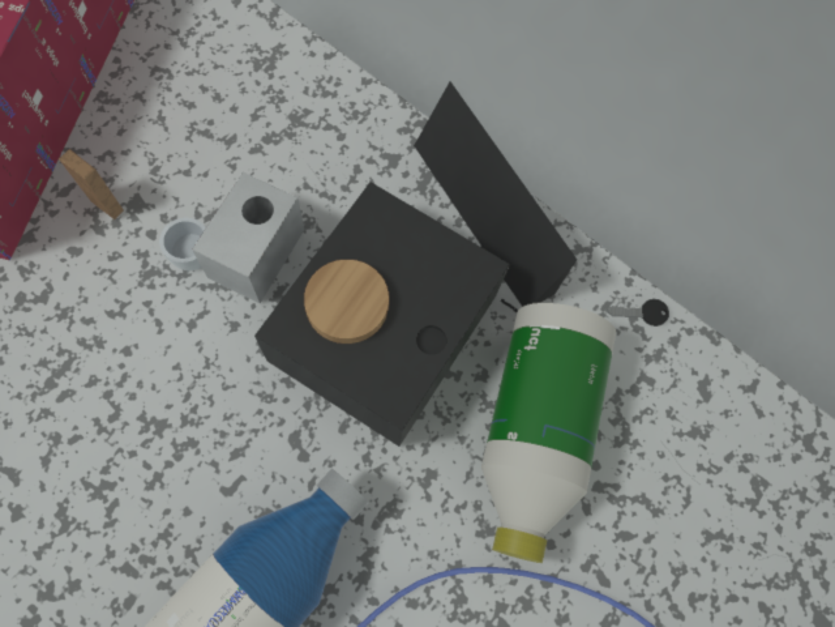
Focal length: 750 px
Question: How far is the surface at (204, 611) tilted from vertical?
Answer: 73°

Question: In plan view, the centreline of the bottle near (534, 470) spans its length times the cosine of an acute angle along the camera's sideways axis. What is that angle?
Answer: 75°

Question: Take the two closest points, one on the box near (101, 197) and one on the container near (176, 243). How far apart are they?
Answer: 41 mm

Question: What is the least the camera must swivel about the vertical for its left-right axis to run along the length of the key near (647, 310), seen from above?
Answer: 11°

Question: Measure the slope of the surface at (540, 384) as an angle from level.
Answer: 22°

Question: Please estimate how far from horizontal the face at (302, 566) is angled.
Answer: 37°

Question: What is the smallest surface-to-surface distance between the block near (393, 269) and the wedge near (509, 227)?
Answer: 11 mm

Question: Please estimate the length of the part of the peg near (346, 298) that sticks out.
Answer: 10 mm

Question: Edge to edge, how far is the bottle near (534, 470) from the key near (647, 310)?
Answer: 30 mm

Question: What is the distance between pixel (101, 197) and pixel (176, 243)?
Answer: 56 mm

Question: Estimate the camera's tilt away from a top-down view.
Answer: 19°

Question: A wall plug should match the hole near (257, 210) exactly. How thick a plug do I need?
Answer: 21 mm

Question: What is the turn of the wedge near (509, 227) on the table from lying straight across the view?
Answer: 59°

